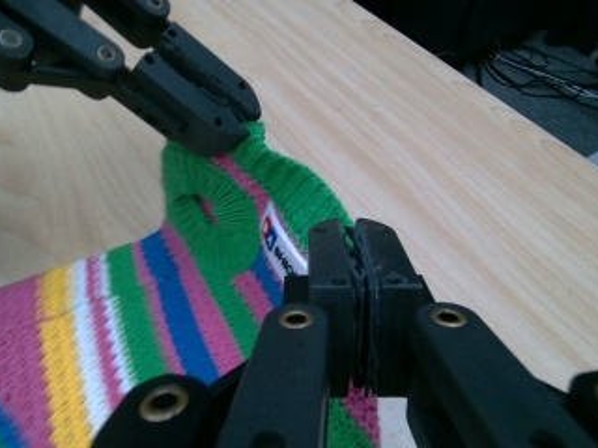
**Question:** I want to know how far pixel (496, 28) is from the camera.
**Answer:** ~57.8 inches

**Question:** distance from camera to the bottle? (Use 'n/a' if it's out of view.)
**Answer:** n/a

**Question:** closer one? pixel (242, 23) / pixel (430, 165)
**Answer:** Pixel (430, 165)

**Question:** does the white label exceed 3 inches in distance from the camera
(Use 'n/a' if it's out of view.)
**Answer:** Yep

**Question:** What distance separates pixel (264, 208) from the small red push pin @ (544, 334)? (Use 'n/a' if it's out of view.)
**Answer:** n/a

